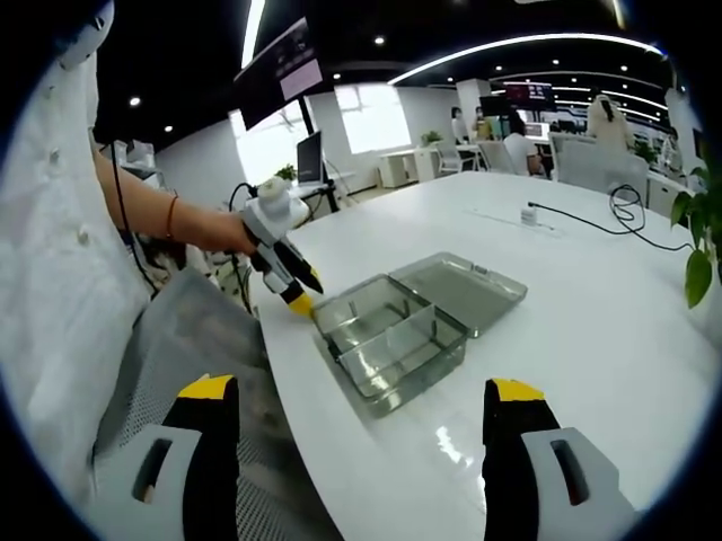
What is the distance between the camera and pixel (473, 240) in cm? A rough figure will do. Don't use digits. Answer: Forty-six centimetres.
Need depth of pixel (518, 141) from the camera. Report lengths in cm. A rough figure will do. Don't use digits. Answer: One hundred fifty-three centimetres.
When you look at this picture and think about how far things are from the camera, which would you say is nearer, pixel (341, 145) or pixel (537, 244)? Answer: Pixel (537, 244).
Find the depth of pixel (249, 356). Report lengths in cm. A rough figure will do. Don't use digits. Answer: Thirty-one centimetres.
hey which is further back, pixel (214, 294) or pixel (357, 436) Answer: Pixel (214, 294).
